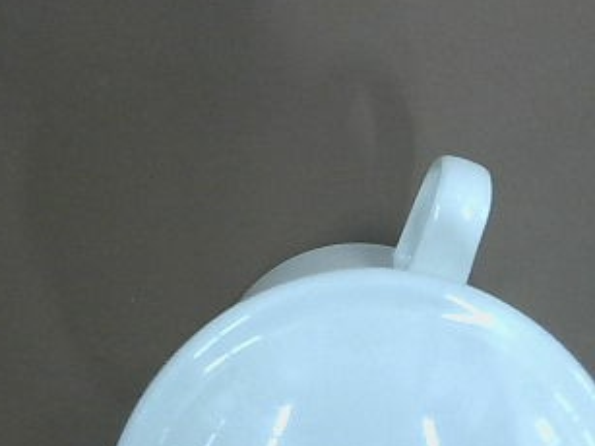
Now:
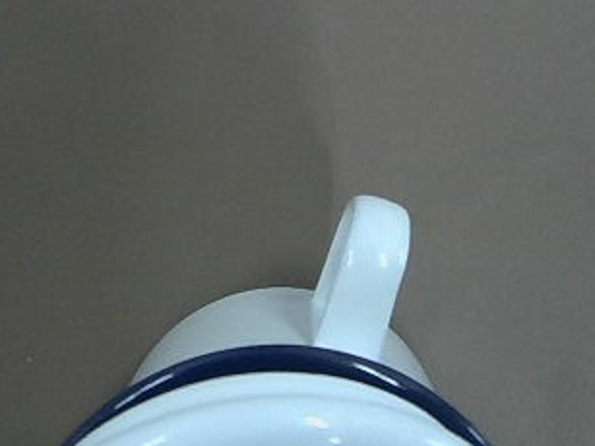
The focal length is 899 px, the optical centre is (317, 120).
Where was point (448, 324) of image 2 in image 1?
[519, 287]
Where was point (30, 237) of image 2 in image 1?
[136, 189]
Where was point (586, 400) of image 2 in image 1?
out of view
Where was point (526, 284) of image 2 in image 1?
out of view
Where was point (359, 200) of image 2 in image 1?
[445, 159]
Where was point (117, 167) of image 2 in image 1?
[217, 129]
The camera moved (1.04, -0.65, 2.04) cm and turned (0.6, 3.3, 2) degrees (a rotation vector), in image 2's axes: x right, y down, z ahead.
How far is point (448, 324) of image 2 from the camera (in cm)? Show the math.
In image 1: (519, 287)
Lens distortion: small
Without the rotation = (519, 287) rotated by (-0.6, -3.3, -2) degrees = (471, 289)
Parallax in y = 289 - 324 = -35 px
Pixels from centre = 289 - 120 = 169 px
Depth = (focal length * move down - pixels from centre * move ahead) / parallax = (899 * (-0.65) - 169 * 2.04) / (-35) = (-584.35 - 344.76) / (-35) = -929.11 / (-35) = 26.5 cm
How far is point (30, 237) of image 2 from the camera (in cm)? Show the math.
In image 1: (136, 189)
Lens distortion: small
Without the rotation = (136, 189) rotated by (-0.6, -3.3, -2) degrees = (84, 207)
Parallax in x = 84 - 30 = 54 px
Pixels from centre = 84 - 317 = -233 px
Depth = (focal length * move right - pixels from centre * move ahead) / parallax = (899 * 1.04 - (-233) * 2.04) / 54 = (934.96 - (-475.32)) / 54 = 1410.28 / 54 = 26.1 cm
